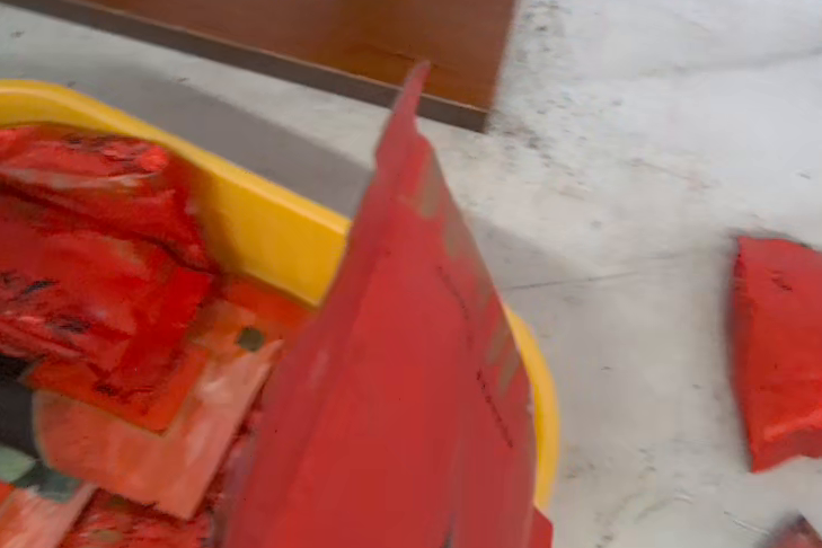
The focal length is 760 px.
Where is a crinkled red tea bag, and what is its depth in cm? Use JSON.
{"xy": [115, 177], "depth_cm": 24.9}
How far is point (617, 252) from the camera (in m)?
0.338
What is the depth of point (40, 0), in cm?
34.3
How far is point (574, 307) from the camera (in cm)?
32.6
